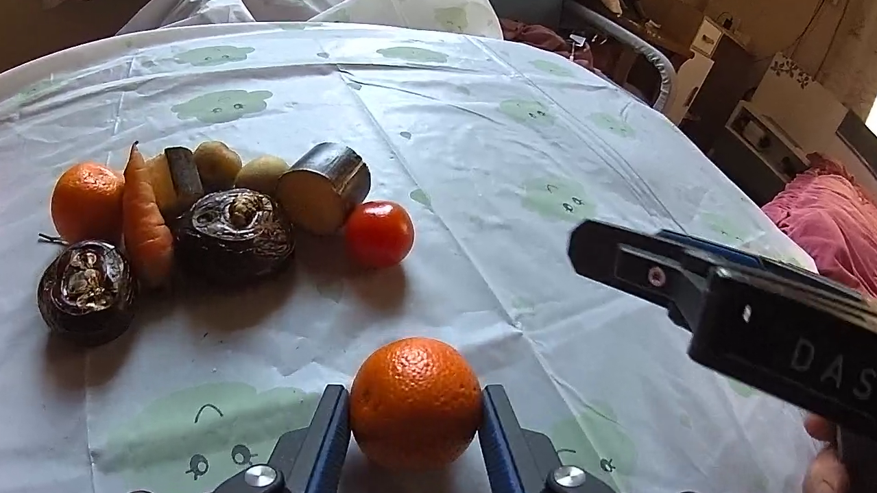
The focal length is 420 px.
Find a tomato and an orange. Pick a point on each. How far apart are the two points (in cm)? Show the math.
Tomato: pixel (378, 230), depth ≈ 16.6 cm
Orange: pixel (416, 404), depth ≈ 10.4 cm
Gap in the image plane ≈ 5.4 cm
Depth gap = 16.6 − 10.4 = 6.2 cm
Total distance = √(gap in the image plane² + depth gap²) = √(5.4² + 6.2²) = 8.2 cm
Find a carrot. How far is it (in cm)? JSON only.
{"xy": [149, 246], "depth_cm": 13.4}
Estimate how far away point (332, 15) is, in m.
0.494
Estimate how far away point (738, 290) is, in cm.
6.4
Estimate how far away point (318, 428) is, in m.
0.095
